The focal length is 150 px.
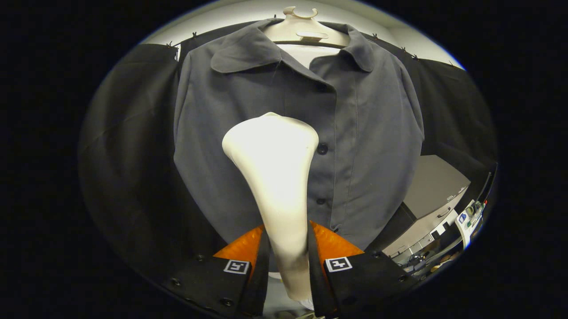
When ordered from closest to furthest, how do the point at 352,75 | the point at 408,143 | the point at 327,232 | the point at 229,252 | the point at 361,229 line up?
the point at 229,252 < the point at 327,232 < the point at 352,75 < the point at 408,143 < the point at 361,229

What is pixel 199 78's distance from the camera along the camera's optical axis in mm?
146

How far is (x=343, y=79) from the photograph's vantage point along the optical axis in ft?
0.560

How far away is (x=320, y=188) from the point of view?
232 millimetres

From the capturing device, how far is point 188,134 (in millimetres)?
181

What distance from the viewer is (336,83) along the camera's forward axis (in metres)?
0.174

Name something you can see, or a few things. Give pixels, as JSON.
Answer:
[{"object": "pale hanger", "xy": [306, 33]}]

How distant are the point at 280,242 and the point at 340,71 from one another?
0.862 ft

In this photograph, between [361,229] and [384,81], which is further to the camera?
[361,229]

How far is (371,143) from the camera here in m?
0.212

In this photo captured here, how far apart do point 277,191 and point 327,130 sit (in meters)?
0.129

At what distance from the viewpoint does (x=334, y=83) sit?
0.174 meters

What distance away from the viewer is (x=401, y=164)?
0.243m

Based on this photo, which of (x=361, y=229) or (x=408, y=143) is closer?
(x=408, y=143)

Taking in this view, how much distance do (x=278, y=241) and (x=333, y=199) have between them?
0.532 ft

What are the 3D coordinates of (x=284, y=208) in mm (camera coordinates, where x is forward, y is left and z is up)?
(115, 2, -41)

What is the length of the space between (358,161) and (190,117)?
0.279 metres

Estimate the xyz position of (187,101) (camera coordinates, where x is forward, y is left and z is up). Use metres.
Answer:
(0.160, 0.152, 0.111)
